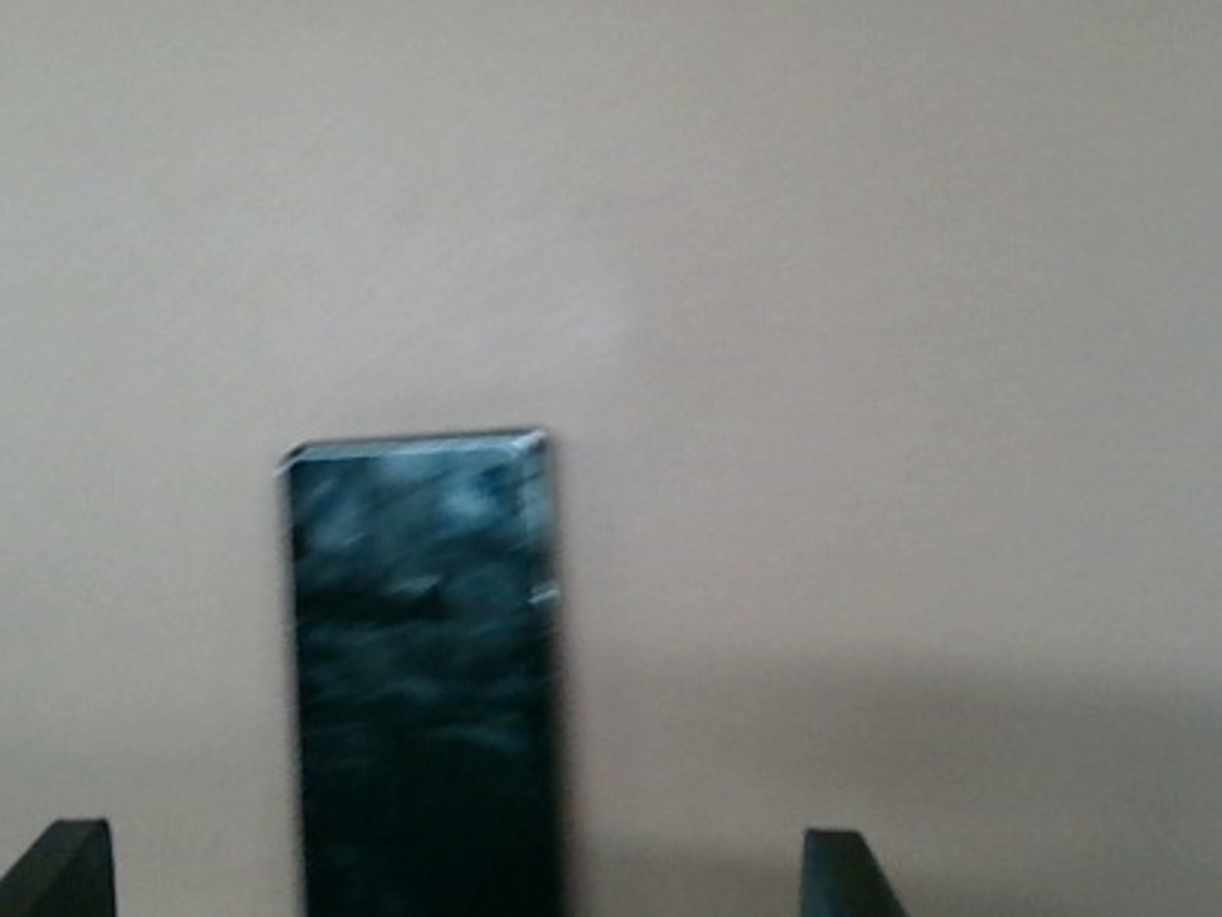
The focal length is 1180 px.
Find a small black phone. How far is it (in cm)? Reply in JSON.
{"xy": [421, 534], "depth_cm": 31.4}
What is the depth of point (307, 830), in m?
0.316
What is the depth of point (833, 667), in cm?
30.2
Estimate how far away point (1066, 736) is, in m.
0.292
